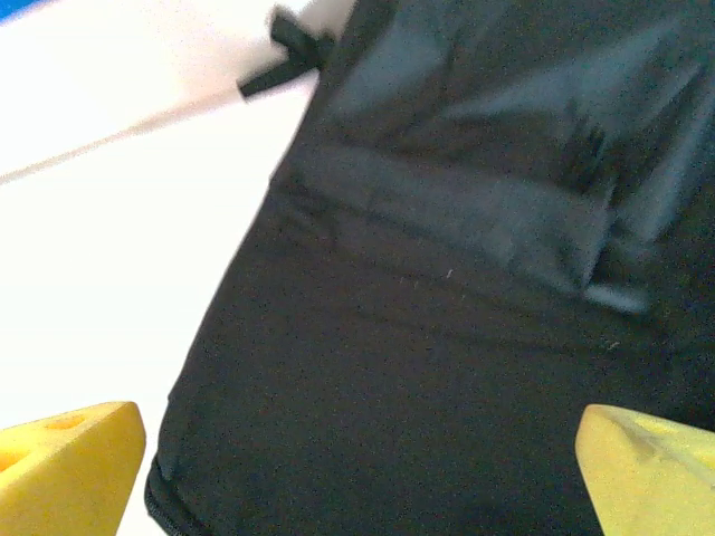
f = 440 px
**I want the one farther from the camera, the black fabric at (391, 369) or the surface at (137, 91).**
The surface at (137, 91).

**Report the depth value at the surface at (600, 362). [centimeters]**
Somewhere near 20.7 centimeters.

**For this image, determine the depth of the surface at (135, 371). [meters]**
0.345 meters.

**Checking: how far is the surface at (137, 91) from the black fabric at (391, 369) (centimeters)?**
~40.1 centimeters

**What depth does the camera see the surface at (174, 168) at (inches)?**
About 16.8 inches.

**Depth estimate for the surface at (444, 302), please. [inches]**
9.5 inches.

